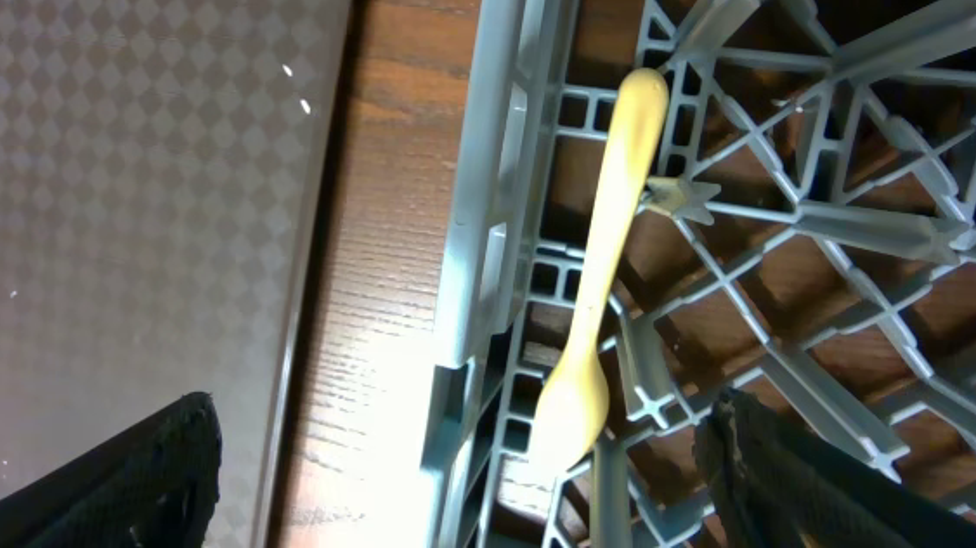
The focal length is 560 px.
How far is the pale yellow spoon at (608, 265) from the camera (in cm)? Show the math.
Physical size ≈ 15.1 cm
Opposite edges: (555, 473), (658, 75)
Size in pixels = sqrt((658 - 555)^2 + (473 - 75)^2) = 411 px
Distance from the camera = focal length * physical size / size in pixels = 560 * 15.1 / 411 = 20.6 cm
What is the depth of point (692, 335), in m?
0.226
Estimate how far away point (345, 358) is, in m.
0.268
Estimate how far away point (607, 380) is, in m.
0.235
